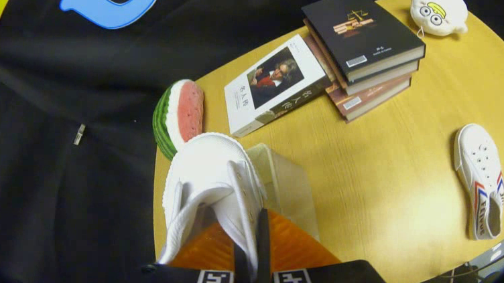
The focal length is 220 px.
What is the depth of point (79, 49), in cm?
55.7
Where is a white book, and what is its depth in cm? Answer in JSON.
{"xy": [275, 85], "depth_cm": 46.8}
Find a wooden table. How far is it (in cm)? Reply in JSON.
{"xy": [389, 170], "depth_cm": 33.0}
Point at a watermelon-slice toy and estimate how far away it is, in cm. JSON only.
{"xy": [179, 118], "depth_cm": 51.4}
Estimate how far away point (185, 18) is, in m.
0.58
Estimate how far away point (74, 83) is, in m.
0.67
